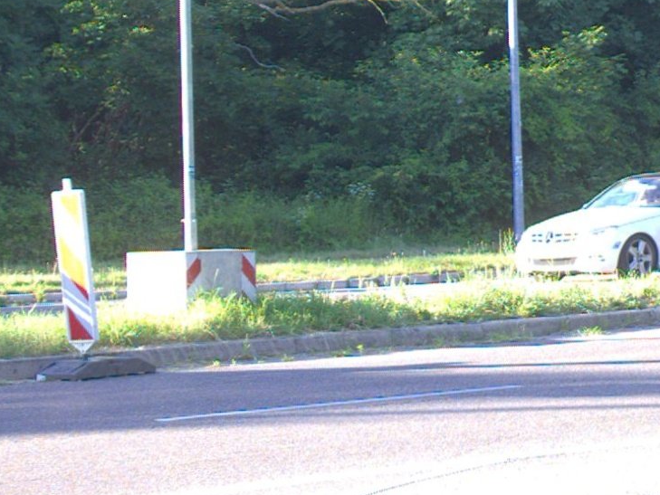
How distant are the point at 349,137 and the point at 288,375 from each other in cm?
3505

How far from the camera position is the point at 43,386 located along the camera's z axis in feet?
68.0

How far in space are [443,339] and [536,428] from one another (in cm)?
745

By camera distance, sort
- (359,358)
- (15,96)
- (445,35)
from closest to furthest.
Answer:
1. (359,358)
2. (15,96)
3. (445,35)

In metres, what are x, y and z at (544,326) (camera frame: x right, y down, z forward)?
(1.71, 0.63, 24.78)

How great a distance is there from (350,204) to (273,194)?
135cm

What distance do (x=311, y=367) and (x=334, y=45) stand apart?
45010mm

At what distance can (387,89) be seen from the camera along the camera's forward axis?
5826 cm

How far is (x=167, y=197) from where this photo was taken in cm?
5141

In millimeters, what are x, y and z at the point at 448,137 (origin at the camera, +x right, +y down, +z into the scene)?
(2081, -1940, 54613)

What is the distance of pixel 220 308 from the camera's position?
926 inches

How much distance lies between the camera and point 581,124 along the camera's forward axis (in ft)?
179

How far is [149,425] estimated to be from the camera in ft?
57.3

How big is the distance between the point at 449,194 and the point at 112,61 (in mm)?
8743

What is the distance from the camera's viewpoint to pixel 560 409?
1795cm

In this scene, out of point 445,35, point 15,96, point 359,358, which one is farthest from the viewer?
point 445,35

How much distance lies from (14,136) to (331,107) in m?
6.39

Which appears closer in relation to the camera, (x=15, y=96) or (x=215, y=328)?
(x=215, y=328)

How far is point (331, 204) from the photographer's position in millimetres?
52333

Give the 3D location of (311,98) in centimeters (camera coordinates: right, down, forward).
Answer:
(-33, -272, 5676)

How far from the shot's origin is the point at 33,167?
53698mm

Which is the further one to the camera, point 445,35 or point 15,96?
point 445,35
